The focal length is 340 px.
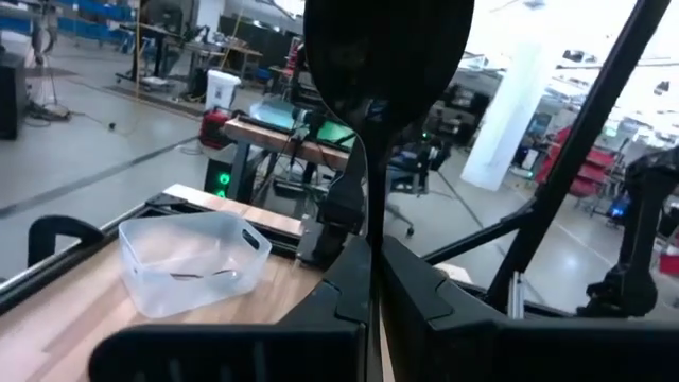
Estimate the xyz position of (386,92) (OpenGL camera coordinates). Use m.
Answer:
(0.013, 0.029, -0.097)

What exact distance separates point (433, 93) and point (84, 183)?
9.775 feet

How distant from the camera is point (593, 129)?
580 millimetres

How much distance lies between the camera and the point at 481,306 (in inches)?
2.51

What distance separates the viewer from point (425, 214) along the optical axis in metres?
3.663

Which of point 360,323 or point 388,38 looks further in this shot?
point 388,38

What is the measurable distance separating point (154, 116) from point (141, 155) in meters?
1.491

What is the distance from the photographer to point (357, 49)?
9.3 cm

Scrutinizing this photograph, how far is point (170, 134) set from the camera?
3.910 meters

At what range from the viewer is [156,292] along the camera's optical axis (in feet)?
1.465

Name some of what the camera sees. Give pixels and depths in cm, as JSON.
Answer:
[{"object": "dark spoon", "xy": [387, 64], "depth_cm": 9.5}]

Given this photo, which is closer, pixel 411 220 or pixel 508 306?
pixel 508 306

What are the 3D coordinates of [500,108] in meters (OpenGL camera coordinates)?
(2.227, 1.193, -4.803)

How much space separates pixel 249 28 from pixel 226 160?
360.4cm

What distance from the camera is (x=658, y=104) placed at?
4.535 m

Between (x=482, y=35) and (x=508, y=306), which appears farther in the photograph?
(x=482, y=35)

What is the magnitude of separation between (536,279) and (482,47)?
3385 millimetres

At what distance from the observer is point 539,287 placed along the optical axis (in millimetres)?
2840
